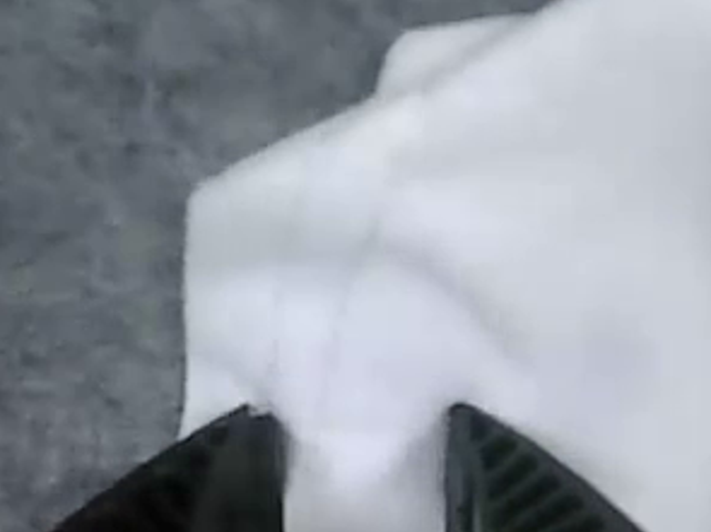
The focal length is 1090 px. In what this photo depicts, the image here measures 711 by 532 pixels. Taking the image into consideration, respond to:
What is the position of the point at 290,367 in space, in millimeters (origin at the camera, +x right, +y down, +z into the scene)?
(-7, 11, 118)

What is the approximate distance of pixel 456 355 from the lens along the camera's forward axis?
0.381ft

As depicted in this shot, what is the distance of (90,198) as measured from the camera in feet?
0.358

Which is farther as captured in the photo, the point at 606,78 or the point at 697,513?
the point at 697,513

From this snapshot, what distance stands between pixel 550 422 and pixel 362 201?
1.31 inches

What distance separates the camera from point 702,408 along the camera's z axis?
0.387ft

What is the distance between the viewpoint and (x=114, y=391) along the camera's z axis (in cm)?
12.0

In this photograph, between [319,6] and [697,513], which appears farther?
[697,513]

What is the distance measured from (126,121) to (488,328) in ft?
0.139

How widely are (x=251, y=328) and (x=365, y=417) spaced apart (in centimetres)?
1.6

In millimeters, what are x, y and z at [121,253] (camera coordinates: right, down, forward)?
(-24, -1, 112)

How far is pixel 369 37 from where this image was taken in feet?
0.329

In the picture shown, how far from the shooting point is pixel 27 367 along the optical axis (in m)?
0.119

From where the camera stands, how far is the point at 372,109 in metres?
0.104

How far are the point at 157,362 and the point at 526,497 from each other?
0.041 metres

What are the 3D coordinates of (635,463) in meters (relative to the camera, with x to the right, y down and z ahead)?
(0.031, 0.022, 0.121)

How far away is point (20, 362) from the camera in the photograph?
0.118 metres

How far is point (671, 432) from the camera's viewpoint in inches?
4.69
